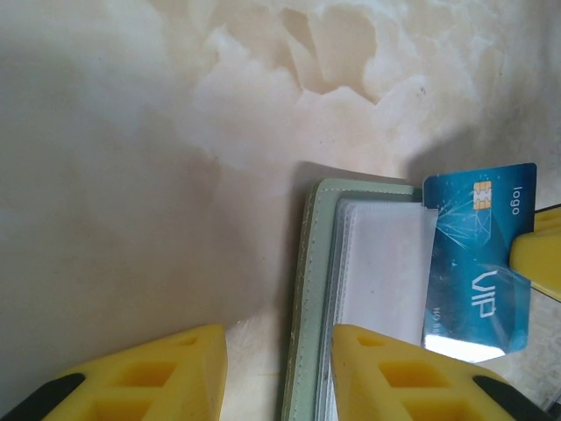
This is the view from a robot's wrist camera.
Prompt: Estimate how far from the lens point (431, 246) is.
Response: 13.4 cm

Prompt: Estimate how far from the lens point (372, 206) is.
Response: 11.1 cm

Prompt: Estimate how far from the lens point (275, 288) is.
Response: 10.4 cm

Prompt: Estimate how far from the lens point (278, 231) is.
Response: 10.1 cm

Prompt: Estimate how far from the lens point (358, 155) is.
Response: 11.7 cm

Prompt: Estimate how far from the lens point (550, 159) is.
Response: 25.0 cm

